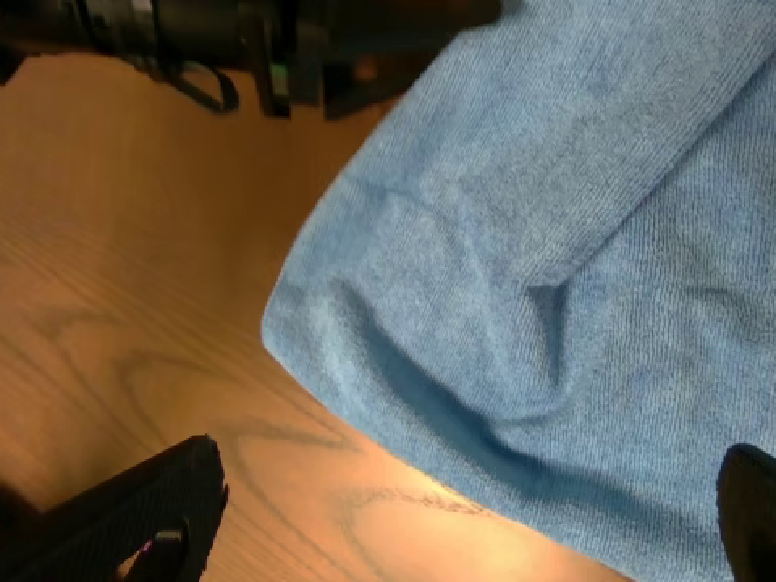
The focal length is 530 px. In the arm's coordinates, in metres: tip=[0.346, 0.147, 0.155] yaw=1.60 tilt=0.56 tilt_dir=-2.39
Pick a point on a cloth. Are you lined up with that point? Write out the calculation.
Cloth: pixel (573, 309)
Spot straight below the gripper: (599, 357)
Offset right in the picture ≈ -0.012 m
Offset up in the picture ≈ 0.021 m
Picture right, in the arm's axes = (cos(yaw), sin(yaw)) = (cos(1.60), sin(1.60)) = (-0.029, 1.000)
Picture up, in the arm's axes = (-sin(yaw), cos(yaw)) = (-1.000, -0.029)
Move = offset right × picture right + offset up × picture up = -0.012 × (-0.029, 1.000) + 0.021 × (-1.000, -0.029) = (-0.021, -0.013) m
Goal = tip + move = (0.346, 0.147) + (-0.021, -0.013) = (0.325, 0.134) m
Length of the move = √((-0.021)² + (-0.013)²) = 0.025 m
Lined up (within 0.02 m)? 0.025 ≥ 0.02, so no
